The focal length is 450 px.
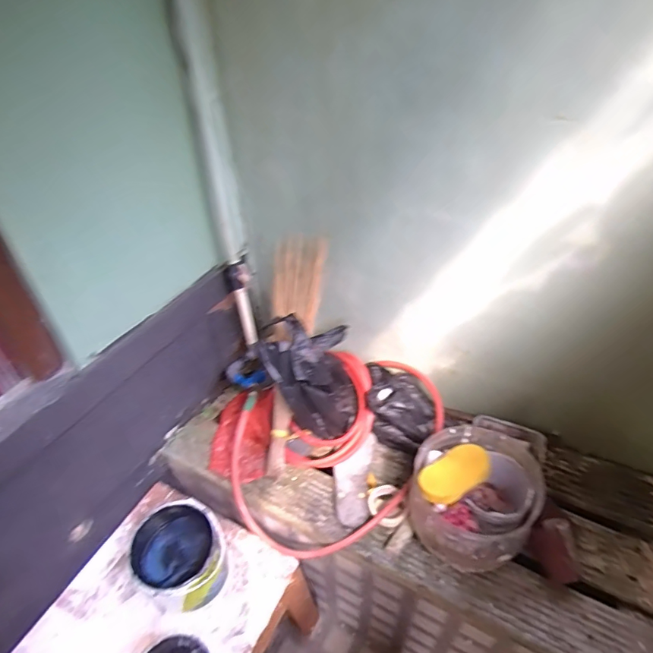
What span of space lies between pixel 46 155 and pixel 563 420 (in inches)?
49.06

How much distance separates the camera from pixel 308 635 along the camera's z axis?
1.348 m

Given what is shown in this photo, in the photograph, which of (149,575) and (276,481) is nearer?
(149,575)

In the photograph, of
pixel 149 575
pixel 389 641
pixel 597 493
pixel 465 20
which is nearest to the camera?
pixel 465 20

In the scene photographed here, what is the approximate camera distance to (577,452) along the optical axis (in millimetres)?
1122

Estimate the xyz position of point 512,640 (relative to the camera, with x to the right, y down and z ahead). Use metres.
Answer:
(0.361, 0.608, 0.869)

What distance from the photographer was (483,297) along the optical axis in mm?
994

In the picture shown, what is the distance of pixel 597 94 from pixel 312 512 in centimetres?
99.6

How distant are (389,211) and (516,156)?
316 millimetres

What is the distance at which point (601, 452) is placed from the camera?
1.097 m

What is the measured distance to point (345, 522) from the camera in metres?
1.035

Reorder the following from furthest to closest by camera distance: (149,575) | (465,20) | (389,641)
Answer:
(389,641), (149,575), (465,20)

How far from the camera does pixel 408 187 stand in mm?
1021

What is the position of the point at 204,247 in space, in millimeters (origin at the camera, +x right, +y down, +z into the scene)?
(-318, -205, 1170)

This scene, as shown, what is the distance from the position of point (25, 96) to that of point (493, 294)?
903 mm

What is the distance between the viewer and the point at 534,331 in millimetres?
1011

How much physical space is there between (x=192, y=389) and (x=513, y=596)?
911mm

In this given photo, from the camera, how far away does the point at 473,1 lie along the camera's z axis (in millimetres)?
729

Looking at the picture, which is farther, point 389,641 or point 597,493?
point 389,641

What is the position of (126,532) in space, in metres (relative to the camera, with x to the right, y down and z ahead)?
(-0.501, 0.516, 1.122)

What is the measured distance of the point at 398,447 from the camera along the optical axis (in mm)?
1132

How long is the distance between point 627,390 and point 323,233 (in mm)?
800

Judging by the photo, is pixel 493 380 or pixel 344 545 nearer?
pixel 344 545
